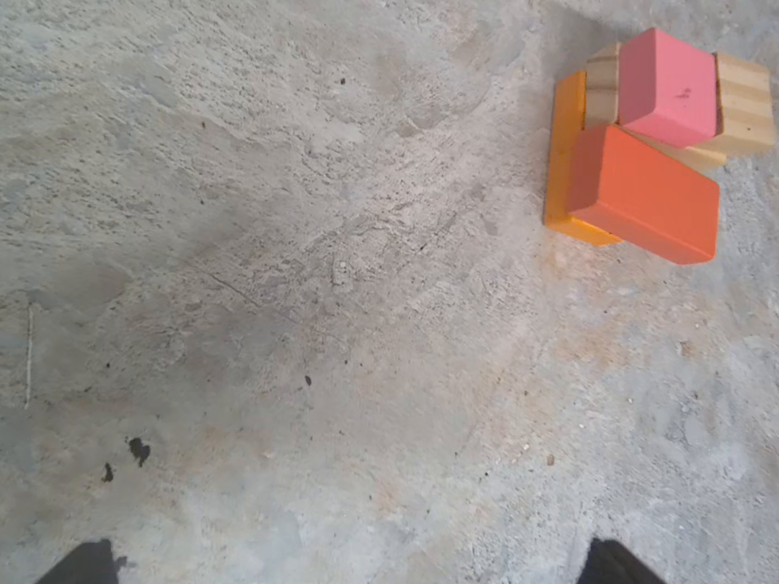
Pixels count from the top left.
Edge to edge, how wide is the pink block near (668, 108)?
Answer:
I'd say 3.5 cm.
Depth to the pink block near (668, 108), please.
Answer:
Maybe 18.3 cm.
